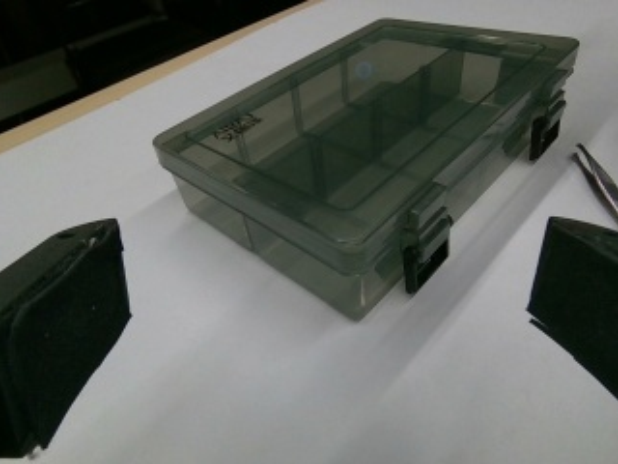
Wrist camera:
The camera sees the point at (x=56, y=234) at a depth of 83 mm.
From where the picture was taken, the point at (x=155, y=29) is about 1274 mm away.
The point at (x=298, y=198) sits 162 mm from the camera.
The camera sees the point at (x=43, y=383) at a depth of 64 mm.
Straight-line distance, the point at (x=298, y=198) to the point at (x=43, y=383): 111 mm.
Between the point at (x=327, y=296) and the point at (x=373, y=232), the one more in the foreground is the point at (x=373, y=232).
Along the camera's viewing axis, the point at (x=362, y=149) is 235 mm out.
